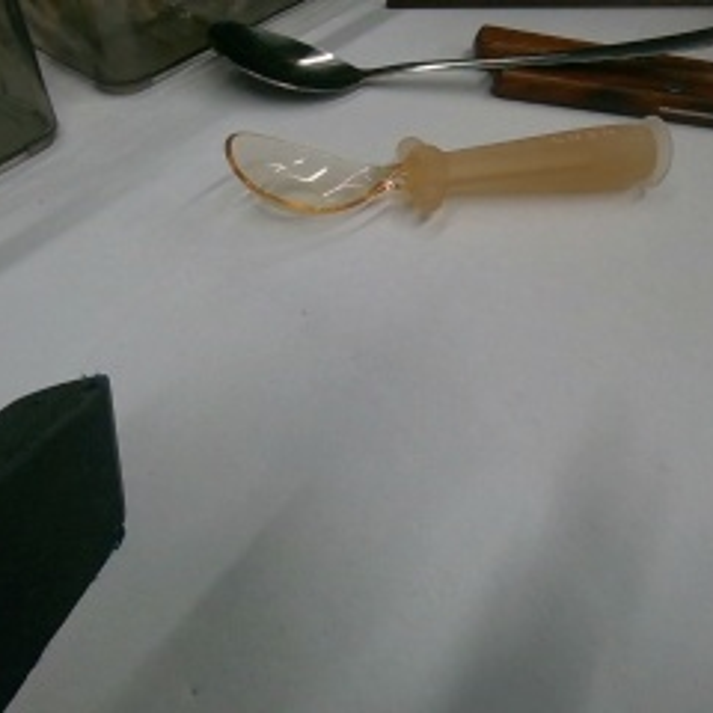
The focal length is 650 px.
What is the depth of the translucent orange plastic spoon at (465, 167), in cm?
19.0
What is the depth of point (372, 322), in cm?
16.0
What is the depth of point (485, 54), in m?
0.232
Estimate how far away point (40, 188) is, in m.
0.177
